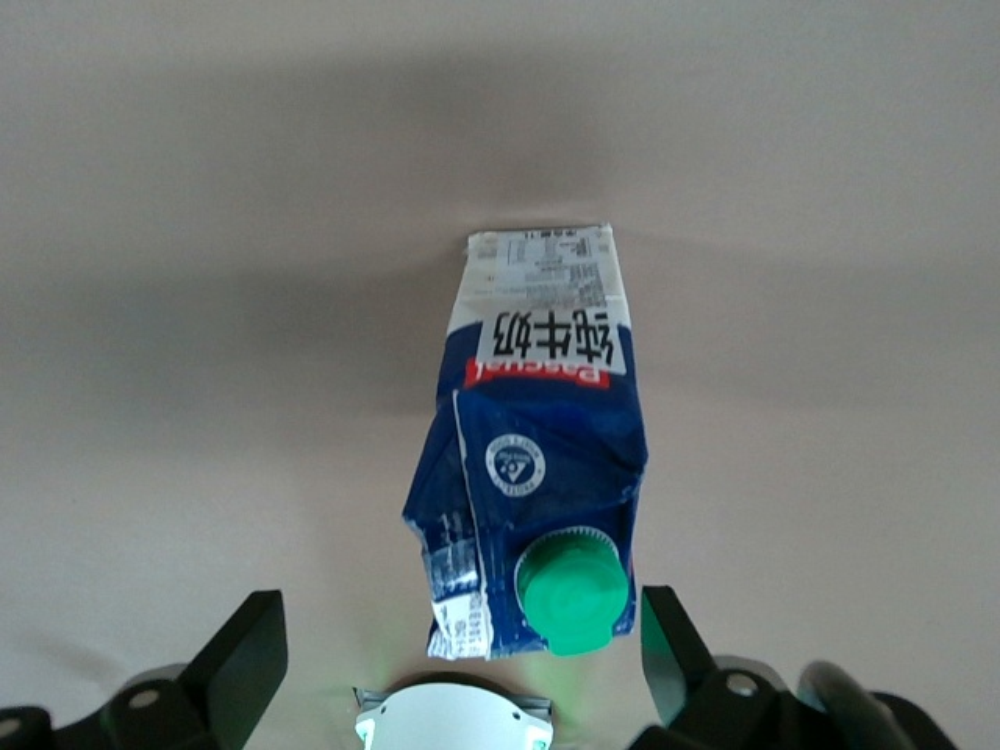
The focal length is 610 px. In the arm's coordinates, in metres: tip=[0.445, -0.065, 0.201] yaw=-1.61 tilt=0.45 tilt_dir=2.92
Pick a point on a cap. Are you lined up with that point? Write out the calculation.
Cap: pixel (571, 577)
Spot straight below the gripper: (465, 587)
Error right in the image ≈ 0.029 m
Error up in the image ≈ 0.004 m
Image right, in the arm's axes = (cos(yaw), sin(yaw)) = (cos(-1.61), sin(-1.61)) = (-0.039, -0.999)
Image up, in the arm's axes = (-sin(yaw), cos(yaw)) = (0.999, -0.039)
Move = error right × image right + error up × image up = 0.029 × (-0.039, -0.999) + 0.004 × (0.999, -0.039) = (0.003, -0.029) m
Target = tip + move = (0.445, -0.065) + (0.003, -0.029) = (0.448, -0.094) m
Length of the move = √(0.003² + (-0.029)²) = 0.029 m
Lined up (within 0.02 m)? 0.029 ≥ 0.02, so no
